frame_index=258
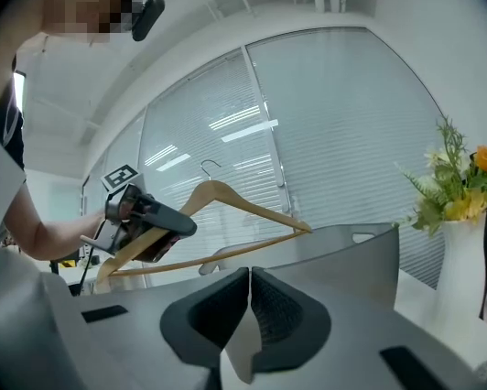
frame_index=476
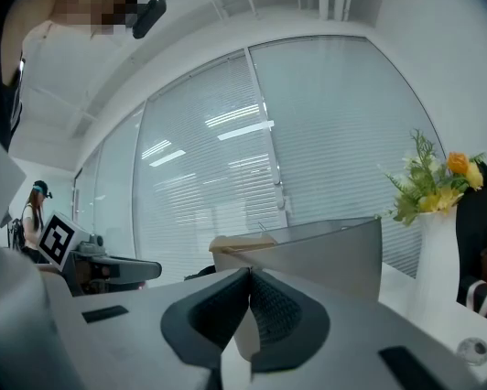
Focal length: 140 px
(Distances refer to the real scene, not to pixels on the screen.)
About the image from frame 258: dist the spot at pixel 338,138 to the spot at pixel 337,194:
10.1 inches
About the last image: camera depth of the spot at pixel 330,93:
23.2 inches
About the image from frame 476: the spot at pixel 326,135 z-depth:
22.7 inches
